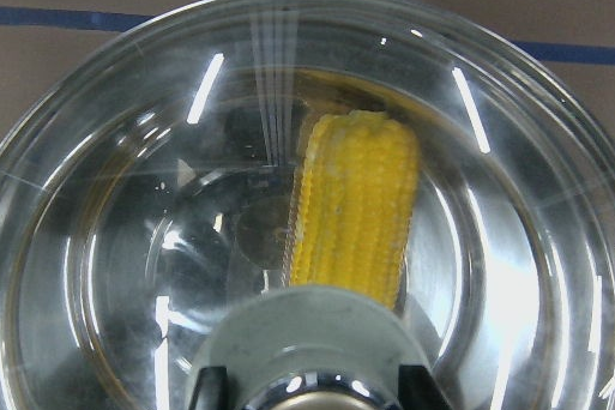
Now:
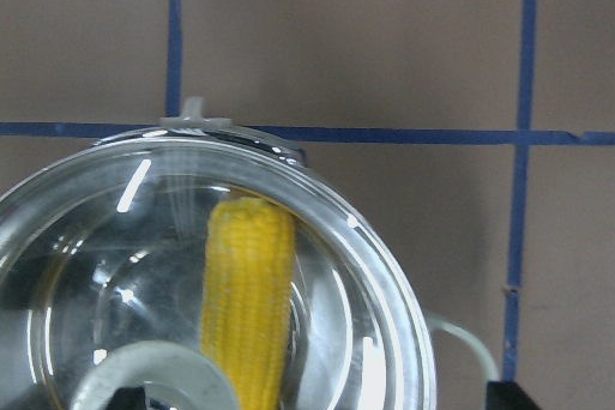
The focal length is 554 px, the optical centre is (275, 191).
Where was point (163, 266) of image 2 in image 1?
[239, 195]
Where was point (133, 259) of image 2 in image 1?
[200, 186]
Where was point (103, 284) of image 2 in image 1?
[159, 219]
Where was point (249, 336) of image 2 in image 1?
[363, 286]
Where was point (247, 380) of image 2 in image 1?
hidden
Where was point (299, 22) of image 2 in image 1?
out of view
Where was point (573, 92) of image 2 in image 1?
out of view
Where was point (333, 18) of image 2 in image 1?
out of view
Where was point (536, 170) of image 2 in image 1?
out of view
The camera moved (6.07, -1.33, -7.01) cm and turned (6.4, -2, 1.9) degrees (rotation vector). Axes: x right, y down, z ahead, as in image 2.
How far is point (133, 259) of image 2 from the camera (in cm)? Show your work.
Match in image 1: (200, 186)
Lens distortion: small
Corrected for the turn = (200, 186) rotated by (-6.4, 2, -1.9) degrees = (220, 250)
Disparity in x = 220 - 133 = 87 px
Pixels from centre = 220 - 275 = -55 px
Depth = (focal length * move right - pixels from centre * move ahead) / disparity = (554 * 6.07 - (-55) * (-7.01)) / 87 = (3362.78 - 385.55) / 87 = 2977.23 / 87 = 34.2 cm
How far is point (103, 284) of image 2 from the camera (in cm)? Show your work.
Match in image 1: (159, 219)
Lens distortion: small
Corrected for the turn = (159, 219) rotated by (-6.4, 2, -1.9) degrees = (180, 285)
Disparity in x = 180 - 103 = 77 px
Pixels from centre = 180 - 275 = -95 px
Depth = (focal length * move right - pixels from centre * move ahead) / disparity = (554 * 6.07 - (-95) * (-7.01)) / 77 = (3362.78 - 665.95) / 77 = 2696.83 / 77 = 35.0 cm
